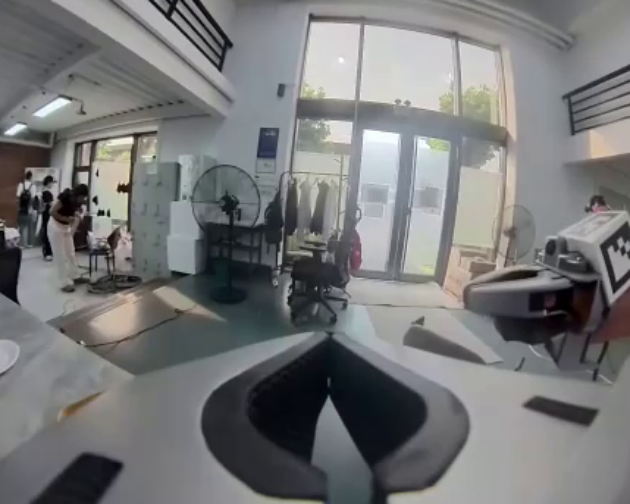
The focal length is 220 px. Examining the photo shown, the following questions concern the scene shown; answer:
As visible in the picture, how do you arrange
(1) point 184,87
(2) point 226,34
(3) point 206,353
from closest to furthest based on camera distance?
(3) point 206,353 < (1) point 184,87 < (2) point 226,34

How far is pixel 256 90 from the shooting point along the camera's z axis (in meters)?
2.91

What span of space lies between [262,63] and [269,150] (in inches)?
59.99

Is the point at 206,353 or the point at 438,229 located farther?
the point at 438,229

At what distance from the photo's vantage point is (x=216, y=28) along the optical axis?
2.25 metres

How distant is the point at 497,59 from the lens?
7.996 ft

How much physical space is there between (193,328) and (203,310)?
331mm

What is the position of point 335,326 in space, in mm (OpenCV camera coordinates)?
(199, 746, 2170)

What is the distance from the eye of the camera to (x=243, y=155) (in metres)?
3.14

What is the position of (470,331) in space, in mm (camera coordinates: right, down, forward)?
(1651, 896, 2055)

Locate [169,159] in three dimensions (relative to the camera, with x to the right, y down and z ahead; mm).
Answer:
(-2582, -1562, 3329)

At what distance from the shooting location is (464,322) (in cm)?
224.7

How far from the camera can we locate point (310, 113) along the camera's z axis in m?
3.13

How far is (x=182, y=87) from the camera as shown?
2.02m

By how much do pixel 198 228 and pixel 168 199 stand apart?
0.74m

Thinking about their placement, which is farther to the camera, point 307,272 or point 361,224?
point 361,224

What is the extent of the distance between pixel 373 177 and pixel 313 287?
1930 millimetres

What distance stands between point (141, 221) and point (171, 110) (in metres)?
1.98

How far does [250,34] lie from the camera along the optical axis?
268.9cm

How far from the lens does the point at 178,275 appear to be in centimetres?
317.1

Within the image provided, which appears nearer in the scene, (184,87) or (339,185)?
(184,87)

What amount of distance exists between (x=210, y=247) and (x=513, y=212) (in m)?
4.71

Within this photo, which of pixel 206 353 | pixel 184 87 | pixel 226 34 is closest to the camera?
pixel 206 353
